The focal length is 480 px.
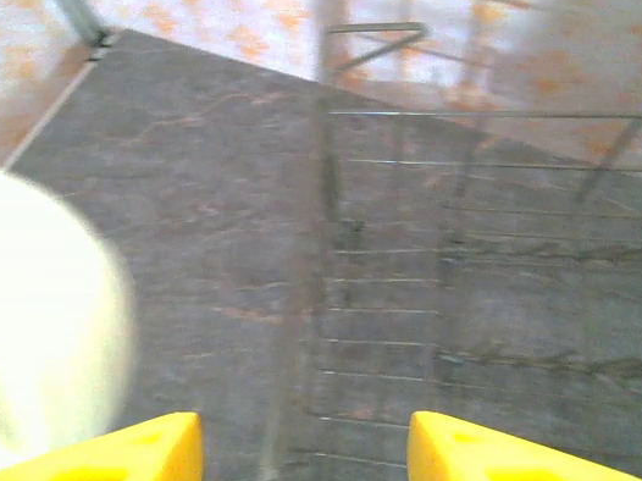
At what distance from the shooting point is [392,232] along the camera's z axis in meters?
0.512

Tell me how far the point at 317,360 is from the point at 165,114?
1.259 ft

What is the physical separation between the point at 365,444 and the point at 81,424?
34.4 cm

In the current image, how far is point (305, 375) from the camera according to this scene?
17.99 inches

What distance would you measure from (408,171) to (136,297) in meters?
0.333

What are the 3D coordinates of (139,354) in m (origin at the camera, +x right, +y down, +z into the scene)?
(-0.188, 0.118, 0.484)

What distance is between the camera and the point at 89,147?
0.614 m

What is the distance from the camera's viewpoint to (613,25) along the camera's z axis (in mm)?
396

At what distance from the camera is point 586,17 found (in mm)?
400

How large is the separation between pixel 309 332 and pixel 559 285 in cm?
24.8

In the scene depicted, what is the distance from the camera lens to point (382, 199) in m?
0.531

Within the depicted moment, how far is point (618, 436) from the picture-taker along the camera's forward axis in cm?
40.6

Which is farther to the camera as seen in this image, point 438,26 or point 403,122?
point 403,122

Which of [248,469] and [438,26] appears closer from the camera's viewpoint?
[248,469]

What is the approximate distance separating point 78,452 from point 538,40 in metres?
0.481

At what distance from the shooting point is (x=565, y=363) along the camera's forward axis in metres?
0.435

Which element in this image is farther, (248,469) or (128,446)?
(248,469)

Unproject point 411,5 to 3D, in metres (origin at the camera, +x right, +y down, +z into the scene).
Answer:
(0.087, -0.224, 0.463)

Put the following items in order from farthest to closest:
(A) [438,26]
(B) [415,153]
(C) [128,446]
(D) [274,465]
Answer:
(B) [415,153] > (A) [438,26] > (D) [274,465] > (C) [128,446]

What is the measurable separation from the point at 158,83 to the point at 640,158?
1.910 ft

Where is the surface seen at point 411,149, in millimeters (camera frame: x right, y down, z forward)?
(104, -104, 555)

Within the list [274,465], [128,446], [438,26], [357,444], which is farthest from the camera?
[438,26]

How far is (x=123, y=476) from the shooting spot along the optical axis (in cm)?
6.7
